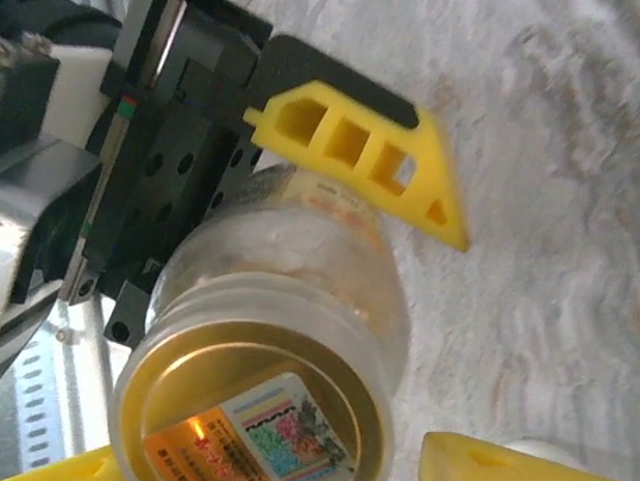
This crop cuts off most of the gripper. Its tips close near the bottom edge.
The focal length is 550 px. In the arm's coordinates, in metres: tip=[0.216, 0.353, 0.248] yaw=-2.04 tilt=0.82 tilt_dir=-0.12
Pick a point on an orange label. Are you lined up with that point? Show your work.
Orange label: pixel (200, 457)
Spot straight below the gripper: (287, 463)
Offset right in the image ~ -0.004 m
Offset up in the image ~ 0.002 m
Image right, in the arm's axes = (cos(yaw), sin(yaw)) = (cos(-2.04), sin(-2.04)) = (-0.452, -0.892)
Image up, in the arm's axes = (-sin(yaw), cos(yaw)) = (0.892, -0.452)
Move = offset right * image right + offset up * image up = -0.004 * (-0.452, -0.892) + 0.002 * (0.892, -0.452) = (0.004, 0.003) m
New position = tip + move = (0.216, 0.353) + (0.004, 0.003) = (0.220, 0.356) m
Length of the move = sqrt(0.004**2 + 0.003**2) = 0.005 m
Lined up (within 0.02 m)? 0.005 < 0.02, so yes
